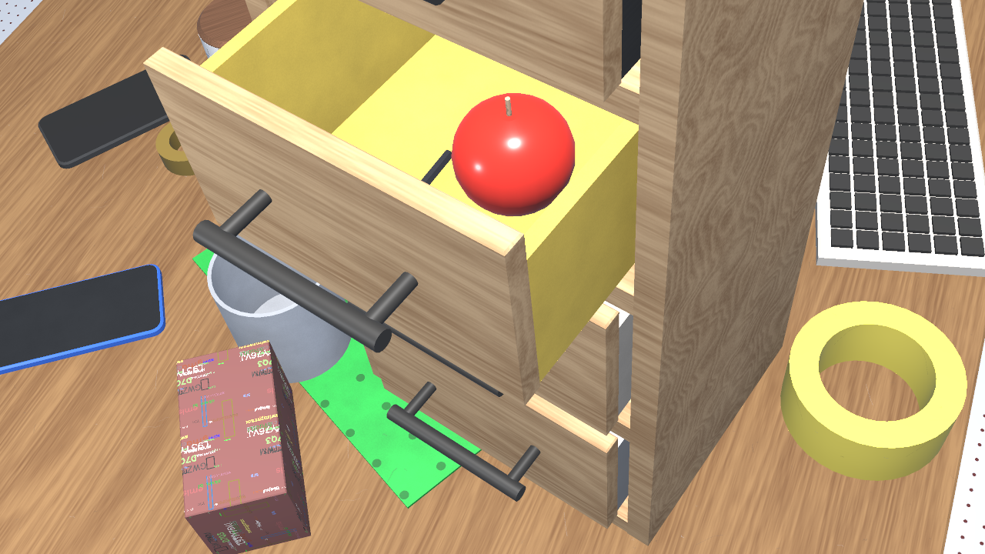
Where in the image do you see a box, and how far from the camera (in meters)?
(240,450), 0.711 meters

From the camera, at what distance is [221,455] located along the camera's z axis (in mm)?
710

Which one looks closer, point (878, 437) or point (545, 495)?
point (878, 437)

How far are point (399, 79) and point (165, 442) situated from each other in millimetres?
361

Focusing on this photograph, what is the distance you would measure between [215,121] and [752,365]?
42.1cm

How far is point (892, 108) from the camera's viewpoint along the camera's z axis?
90.9 centimetres

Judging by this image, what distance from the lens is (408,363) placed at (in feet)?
2.363

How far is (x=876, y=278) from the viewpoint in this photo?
831 millimetres

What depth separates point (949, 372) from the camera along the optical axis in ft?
2.376

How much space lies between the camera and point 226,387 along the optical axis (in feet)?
2.431

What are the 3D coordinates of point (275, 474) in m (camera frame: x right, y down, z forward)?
(-0.139, 0.127, 0.699)

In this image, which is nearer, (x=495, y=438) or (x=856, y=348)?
(x=495, y=438)

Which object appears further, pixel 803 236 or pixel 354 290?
pixel 803 236

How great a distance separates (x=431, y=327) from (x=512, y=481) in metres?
0.226

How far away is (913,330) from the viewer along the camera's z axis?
0.746 m

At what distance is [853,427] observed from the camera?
0.707 meters

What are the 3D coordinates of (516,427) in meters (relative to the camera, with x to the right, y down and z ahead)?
(0.015, 0.094, 0.681)

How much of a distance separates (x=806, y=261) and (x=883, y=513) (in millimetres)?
210
